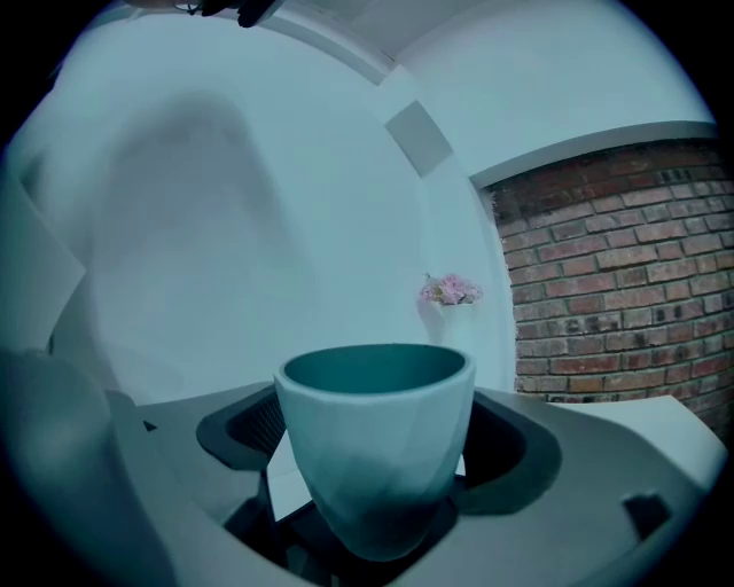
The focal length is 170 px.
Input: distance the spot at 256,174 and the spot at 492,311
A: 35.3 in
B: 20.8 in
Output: B
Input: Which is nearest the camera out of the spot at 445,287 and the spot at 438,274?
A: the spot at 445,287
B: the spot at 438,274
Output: A
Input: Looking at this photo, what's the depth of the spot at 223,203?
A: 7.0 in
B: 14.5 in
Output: A
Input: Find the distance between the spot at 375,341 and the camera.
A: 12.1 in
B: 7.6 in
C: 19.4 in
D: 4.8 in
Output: A
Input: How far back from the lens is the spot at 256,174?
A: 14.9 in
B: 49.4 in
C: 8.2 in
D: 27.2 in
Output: C
